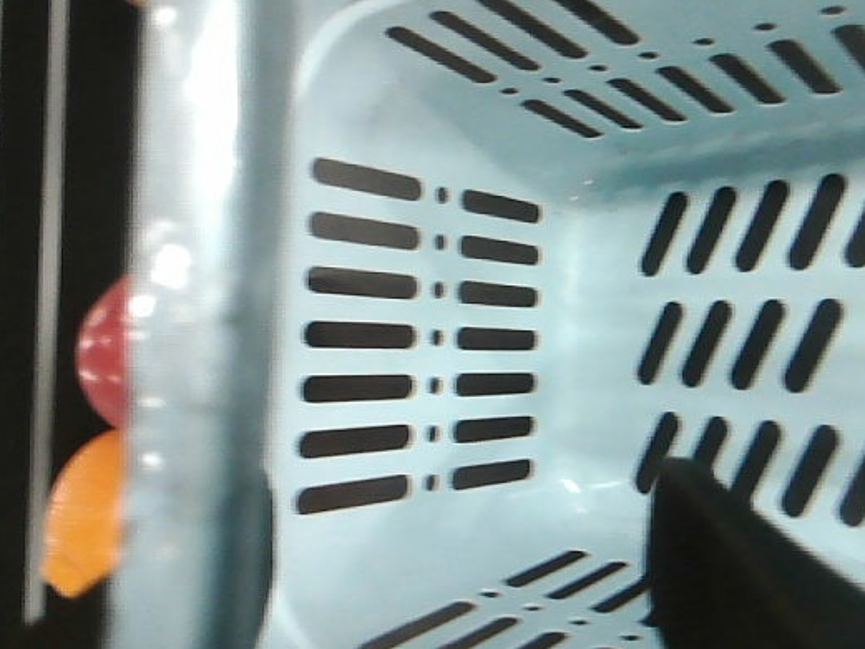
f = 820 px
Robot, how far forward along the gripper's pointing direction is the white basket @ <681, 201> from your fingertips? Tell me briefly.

18.5cm ahead.

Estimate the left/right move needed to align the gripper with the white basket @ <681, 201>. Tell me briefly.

8.0cm right.

